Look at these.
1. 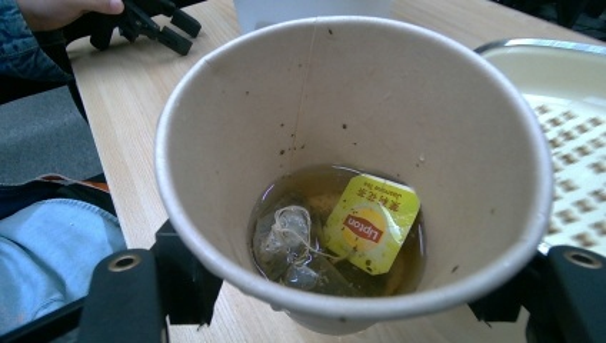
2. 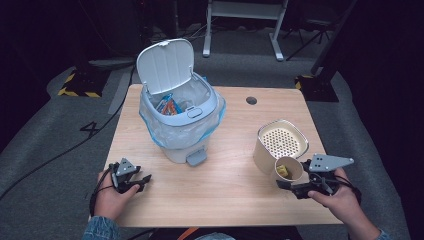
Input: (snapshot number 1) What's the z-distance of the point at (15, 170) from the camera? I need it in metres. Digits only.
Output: 1.203
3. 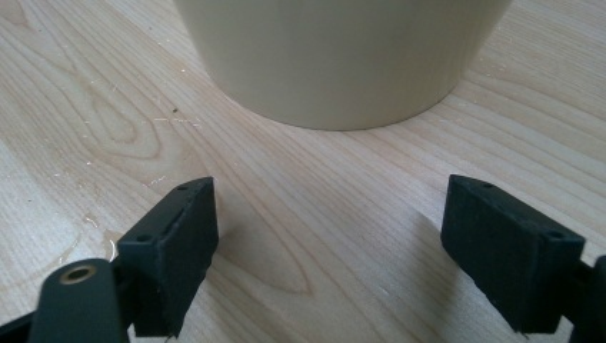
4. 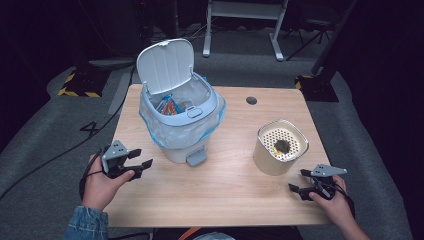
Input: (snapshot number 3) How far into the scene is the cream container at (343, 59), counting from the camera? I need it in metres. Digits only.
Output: 0.093
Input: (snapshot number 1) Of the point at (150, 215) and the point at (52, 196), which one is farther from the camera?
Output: point at (52, 196)
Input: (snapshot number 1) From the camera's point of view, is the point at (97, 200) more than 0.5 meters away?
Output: nope
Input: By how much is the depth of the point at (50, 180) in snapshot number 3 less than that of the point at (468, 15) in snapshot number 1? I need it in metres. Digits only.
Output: 0.354
